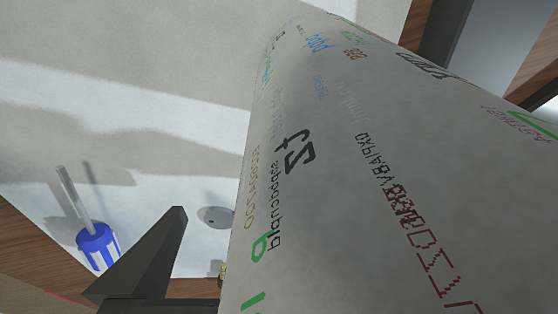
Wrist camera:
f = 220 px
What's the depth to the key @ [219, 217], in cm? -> Somewhere near 17.2 centimeters.
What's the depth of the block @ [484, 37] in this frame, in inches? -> It's roughly 3.1 inches from the lens.
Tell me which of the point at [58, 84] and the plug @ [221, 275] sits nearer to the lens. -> The point at [58, 84] is in front.
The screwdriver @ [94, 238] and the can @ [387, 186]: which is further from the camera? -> I think the screwdriver.
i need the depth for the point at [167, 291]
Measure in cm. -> Maybe 27.4 centimeters.
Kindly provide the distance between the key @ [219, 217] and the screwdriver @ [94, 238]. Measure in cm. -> About 9.4 centimeters, straight-line.
